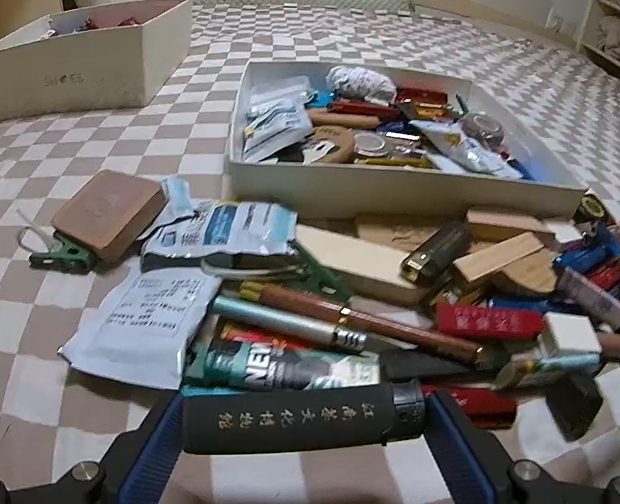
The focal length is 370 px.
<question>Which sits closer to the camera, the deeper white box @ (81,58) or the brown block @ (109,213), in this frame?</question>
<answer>Going with the brown block.</answer>
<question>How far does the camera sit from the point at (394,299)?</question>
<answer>22 cm or so.</answer>
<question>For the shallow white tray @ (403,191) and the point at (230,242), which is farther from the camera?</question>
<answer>My answer is the shallow white tray @ (403,191).</answer>
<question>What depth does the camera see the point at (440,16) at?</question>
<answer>Around 111 cm.</answer>
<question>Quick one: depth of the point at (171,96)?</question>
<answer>About 46 cm.</answer>
